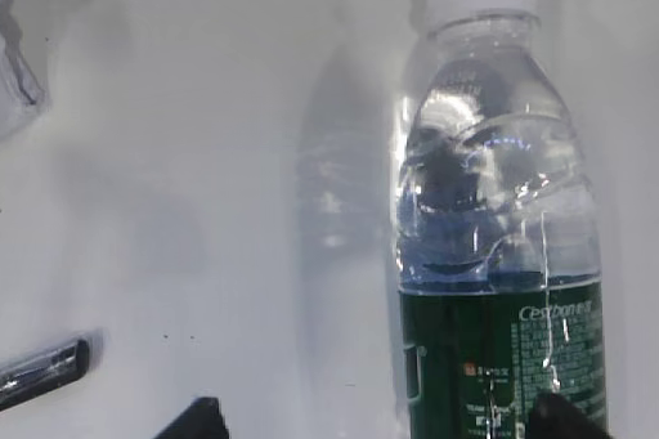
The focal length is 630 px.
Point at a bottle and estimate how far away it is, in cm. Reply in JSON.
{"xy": [497, 240], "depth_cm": 17.0}
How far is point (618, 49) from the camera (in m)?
0.217
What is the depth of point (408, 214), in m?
0.186
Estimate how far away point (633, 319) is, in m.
0.226
